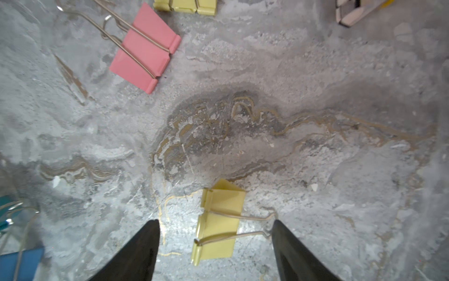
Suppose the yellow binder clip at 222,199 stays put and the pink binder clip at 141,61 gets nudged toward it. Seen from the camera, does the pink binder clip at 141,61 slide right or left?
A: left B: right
B

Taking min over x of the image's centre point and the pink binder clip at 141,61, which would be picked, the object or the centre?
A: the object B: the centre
A

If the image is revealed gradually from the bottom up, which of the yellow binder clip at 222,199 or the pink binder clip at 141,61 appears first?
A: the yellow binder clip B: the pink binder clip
A

